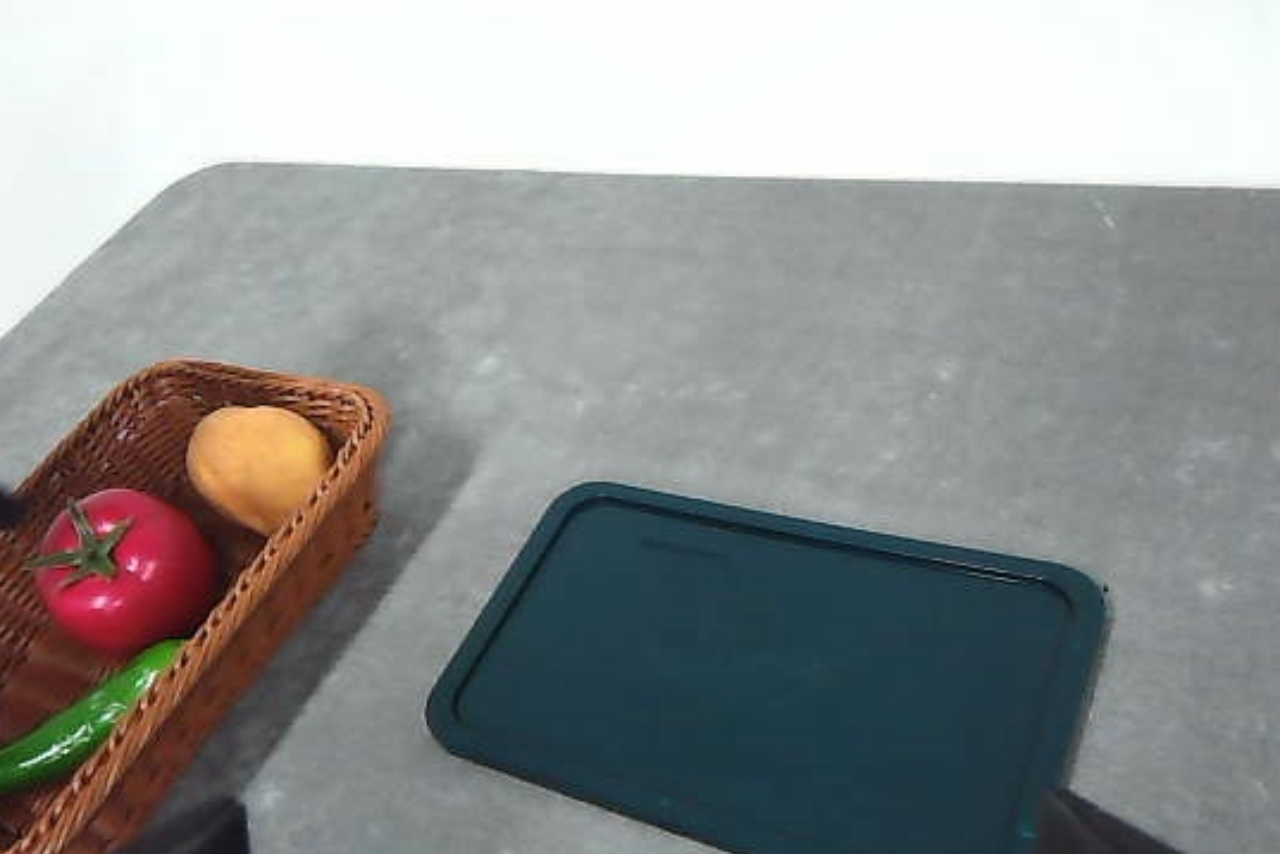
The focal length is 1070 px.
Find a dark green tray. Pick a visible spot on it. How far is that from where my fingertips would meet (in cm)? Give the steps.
Where the fingertips would meet: pixel (649, 827), depth ≈ 12.3 cm
Dark green tray: pixel (837, 704), depth ≈ 44.6 cm
Forward = object depth - fingertip depth = 44.6 - 12.3 = 32.3 cm
Right of the fingertips ≈ 8.1 cm
Down from the fingertips ≈ 2.7 cm
Straight-line distance = √(forward² + right² + down²) = √(32.3² + 8.1² + 2.7²) = 33.4 cm
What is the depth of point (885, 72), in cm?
63.8
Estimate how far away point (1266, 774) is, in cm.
38.9
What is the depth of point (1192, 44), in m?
0.556
